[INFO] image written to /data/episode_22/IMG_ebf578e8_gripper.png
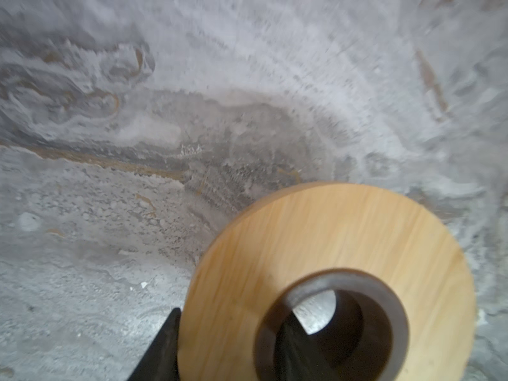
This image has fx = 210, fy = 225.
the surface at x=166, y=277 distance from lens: 124 millimetres
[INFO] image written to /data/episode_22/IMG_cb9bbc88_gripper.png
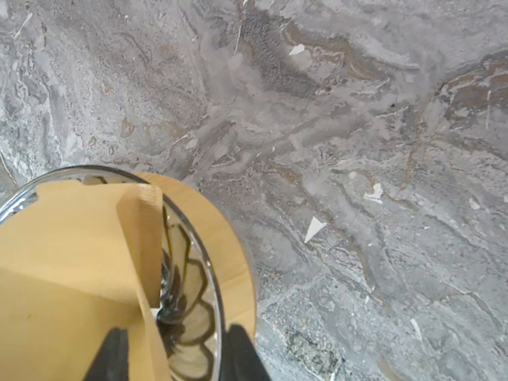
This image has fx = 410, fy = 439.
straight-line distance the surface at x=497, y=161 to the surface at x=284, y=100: 147 millimetres
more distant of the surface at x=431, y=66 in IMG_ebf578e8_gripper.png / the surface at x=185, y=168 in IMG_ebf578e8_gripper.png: The surface at x=431, y=66 in IMG_ebf578e8_gripper.png
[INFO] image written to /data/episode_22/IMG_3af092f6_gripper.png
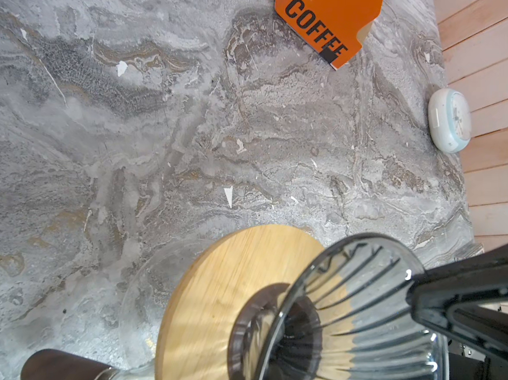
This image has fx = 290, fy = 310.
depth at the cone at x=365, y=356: 140 millimetres
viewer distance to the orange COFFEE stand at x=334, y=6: 330 millimetres
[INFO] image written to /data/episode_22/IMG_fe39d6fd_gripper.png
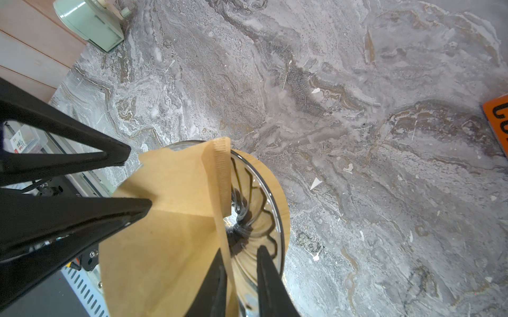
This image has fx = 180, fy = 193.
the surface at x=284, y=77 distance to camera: 288 millimetres
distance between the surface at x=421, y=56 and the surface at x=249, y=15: 270 millimetres
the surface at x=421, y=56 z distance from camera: 247 millimetres
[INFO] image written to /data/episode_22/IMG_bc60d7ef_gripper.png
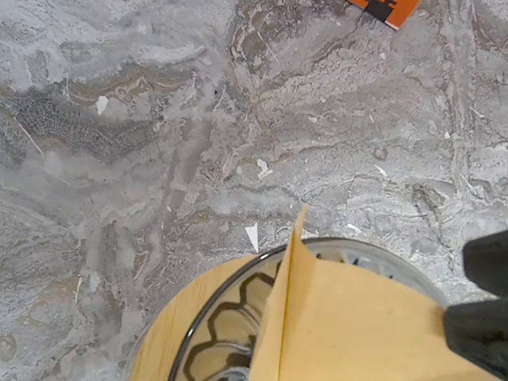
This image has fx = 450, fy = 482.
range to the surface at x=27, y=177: 291 millimetres
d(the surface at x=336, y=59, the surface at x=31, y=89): 233 millimetres
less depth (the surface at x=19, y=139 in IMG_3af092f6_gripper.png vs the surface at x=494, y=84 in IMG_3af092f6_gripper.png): The surface at x=19, y=139 in IMG_3af092f6_gripper.png
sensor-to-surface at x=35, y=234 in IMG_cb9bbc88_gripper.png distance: 149 millimetres
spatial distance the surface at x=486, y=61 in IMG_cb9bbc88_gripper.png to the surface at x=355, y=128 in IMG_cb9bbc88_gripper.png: 101 millimetres
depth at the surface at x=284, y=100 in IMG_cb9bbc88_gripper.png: 328 millimetres
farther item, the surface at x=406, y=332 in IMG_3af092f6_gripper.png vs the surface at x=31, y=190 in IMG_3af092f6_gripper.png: The surface at x=31, y=190 in IMG_3af092f6_gripper.png
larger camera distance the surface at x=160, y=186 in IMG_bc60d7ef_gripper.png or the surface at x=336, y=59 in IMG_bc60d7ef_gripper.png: The surface at x=336, y=59 in IMG_bc60d7ef_gripper.png
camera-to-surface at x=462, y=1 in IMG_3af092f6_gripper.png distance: 627 millimetres
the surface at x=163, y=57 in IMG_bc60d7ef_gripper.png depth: 344 millimetres
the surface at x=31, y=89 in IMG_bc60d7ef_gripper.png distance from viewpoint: 308 millimetres
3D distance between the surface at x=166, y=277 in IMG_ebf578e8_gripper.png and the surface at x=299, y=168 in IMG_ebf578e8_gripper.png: 105 millimetres
